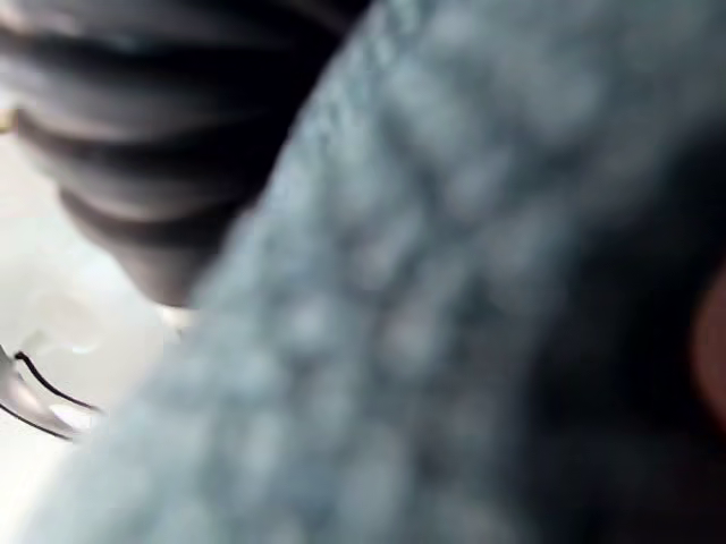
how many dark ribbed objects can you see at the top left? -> just one
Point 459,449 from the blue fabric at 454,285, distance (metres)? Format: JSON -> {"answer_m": 0.017}
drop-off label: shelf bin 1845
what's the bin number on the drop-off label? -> the bin number is 1845.
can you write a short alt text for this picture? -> a blurry close-up of bluish-grey textured cloth, with a dark ribbed object behind it on a pale surface.
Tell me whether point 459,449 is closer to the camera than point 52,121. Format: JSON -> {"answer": true}
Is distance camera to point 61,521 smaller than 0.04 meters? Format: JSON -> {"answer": false}
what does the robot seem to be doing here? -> it looks like it's handling a piece of cloth, though the view is too close and blurry to say exactly what for.
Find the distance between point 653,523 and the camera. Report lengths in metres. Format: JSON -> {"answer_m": 0.037}
